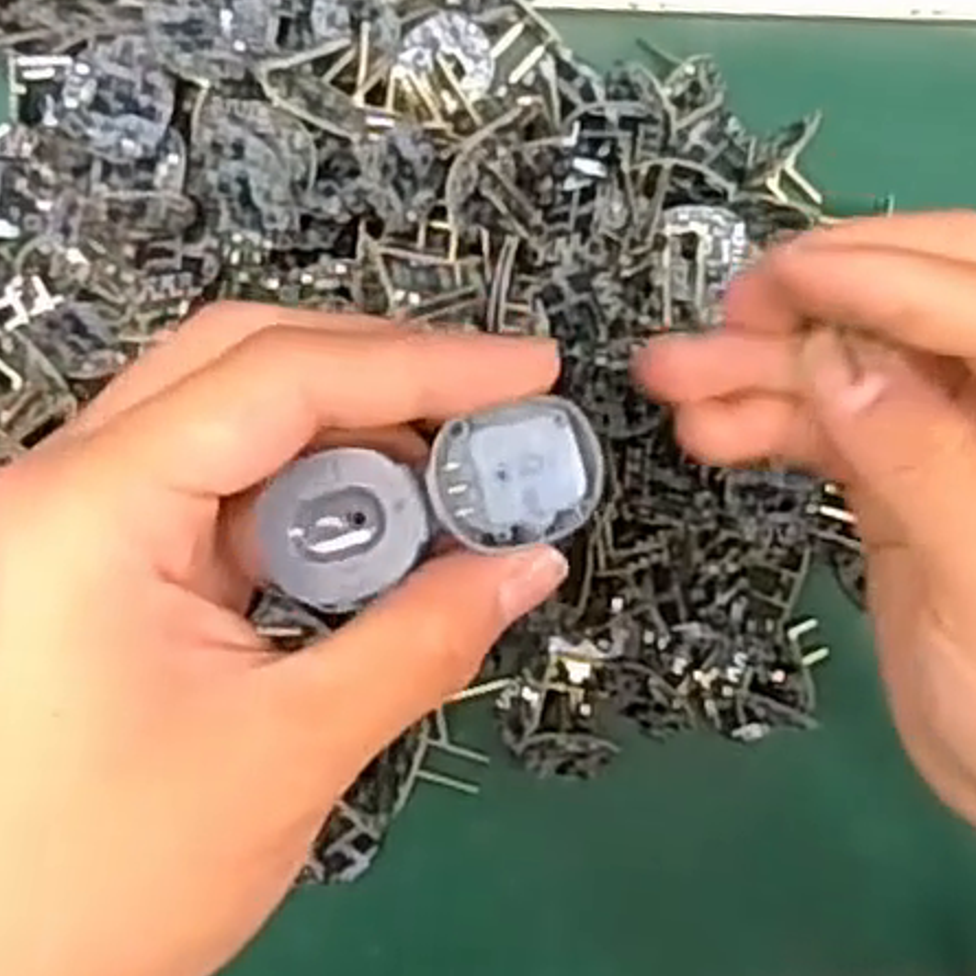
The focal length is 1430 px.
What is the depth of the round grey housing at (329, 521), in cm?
23.8
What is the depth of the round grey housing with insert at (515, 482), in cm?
24.0
